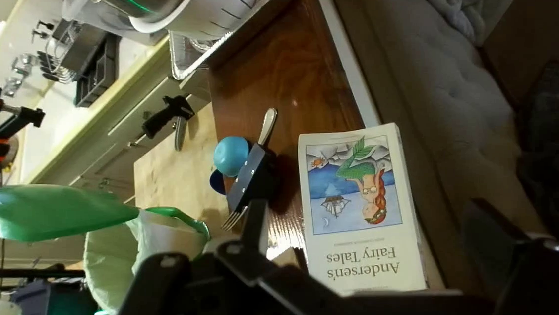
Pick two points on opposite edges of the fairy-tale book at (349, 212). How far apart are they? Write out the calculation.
Physical size ≈ 13.3 cm
Edge pixels: (303, 219), (412, 205)
Apparent size = √((412 − 303)² + (219 − 205)²) = 110 px
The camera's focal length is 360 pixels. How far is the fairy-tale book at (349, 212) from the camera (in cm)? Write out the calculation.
Depth = focal length × physical size ÷ apparent size = 360 × 13.3 ÷ 110 = 43.5 cm
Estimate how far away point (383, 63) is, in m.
0.96
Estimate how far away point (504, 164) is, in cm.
82.0
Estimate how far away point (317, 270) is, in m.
0.43
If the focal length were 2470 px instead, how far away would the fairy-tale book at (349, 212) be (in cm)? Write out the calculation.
Depth = focal length × physical size ÷ apparent size = 2470 × 13.3 ÷ 110 = 298.6 cm
